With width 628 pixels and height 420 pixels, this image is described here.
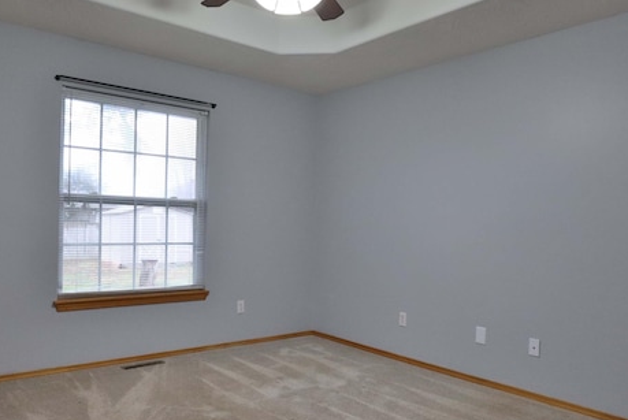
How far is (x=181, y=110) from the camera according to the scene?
405 centimetres

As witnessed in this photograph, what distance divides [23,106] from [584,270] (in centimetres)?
375

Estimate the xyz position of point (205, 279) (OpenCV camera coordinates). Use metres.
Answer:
(-0.92, 0.59, 4.19)

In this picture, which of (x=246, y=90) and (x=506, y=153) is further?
(x=246, y=90)

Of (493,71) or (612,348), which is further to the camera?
(493,71)

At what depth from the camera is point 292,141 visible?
15.8ft

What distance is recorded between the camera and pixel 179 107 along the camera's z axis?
4.03m

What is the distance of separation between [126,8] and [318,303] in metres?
3.02

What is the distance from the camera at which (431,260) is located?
3.92 meters

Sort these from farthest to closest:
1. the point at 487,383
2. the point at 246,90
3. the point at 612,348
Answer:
the point at 246,90 → the point at 487,383 → the point at 612,348

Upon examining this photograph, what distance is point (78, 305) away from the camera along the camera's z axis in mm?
3483

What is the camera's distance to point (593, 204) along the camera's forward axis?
306cm

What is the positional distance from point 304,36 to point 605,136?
2152 mm

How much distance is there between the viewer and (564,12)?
300 cm

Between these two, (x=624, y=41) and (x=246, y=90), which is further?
(x=246, y=90)

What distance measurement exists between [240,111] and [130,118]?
39.9 inches

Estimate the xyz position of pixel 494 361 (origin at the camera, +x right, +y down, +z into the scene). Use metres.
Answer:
(1.25, 1.06, 3.47)

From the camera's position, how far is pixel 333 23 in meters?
3.78

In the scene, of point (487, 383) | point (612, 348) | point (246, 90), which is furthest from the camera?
point (246, 90)

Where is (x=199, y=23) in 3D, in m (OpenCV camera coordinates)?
(-0.78, -1.25, 3.43)

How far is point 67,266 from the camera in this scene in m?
3.47

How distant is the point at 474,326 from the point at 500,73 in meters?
1.79

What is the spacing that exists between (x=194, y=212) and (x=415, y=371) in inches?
85.3
